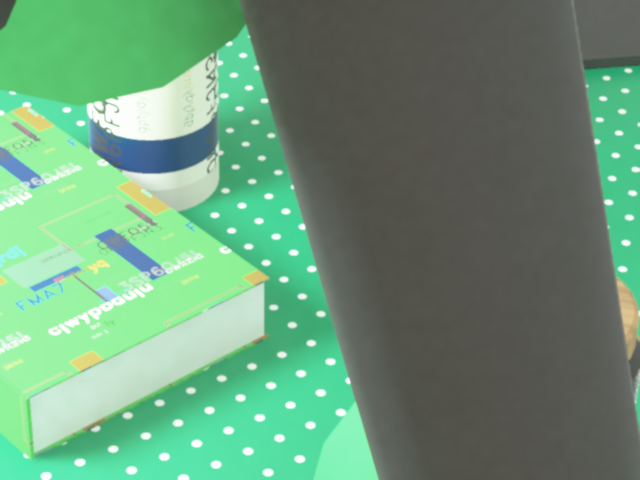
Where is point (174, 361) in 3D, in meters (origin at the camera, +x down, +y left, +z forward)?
(0.056, 0.068, 0.925)

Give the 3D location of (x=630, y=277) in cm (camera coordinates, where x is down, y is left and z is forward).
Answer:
(1.9, -15.7, 100.8)

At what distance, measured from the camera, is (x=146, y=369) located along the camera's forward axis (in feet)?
3.00

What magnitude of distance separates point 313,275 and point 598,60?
26.8cm

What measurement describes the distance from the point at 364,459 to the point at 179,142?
15.92 inches

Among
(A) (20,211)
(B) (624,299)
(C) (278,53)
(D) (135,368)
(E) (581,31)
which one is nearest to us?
(C) (278,53)

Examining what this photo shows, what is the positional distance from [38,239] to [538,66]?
51.8 centimetres

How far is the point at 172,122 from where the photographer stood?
1.01 metres

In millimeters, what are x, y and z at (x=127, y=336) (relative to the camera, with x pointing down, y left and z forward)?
(44, 87, 902)

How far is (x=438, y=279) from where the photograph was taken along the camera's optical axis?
0.51 m

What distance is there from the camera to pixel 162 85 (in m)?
0.53

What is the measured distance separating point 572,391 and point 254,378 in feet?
1.30

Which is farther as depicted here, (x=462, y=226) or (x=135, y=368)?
(x=135, y=368)

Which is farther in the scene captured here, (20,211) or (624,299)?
(20,211)

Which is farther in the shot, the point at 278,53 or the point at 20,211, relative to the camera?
the point at 20,211

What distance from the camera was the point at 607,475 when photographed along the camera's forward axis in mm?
582

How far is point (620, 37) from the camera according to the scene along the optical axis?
1.19 m

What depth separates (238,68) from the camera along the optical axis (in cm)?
117.0

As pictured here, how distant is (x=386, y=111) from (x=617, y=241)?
57.4cm

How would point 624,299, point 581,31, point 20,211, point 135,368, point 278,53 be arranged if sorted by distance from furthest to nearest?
point 581,31 → point 20,211 → point 135,368 → point 624,299 → point 278,53

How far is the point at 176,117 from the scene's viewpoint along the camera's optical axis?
101.4cm

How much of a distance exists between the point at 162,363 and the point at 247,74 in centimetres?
29.1

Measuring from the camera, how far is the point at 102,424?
90.7 cm
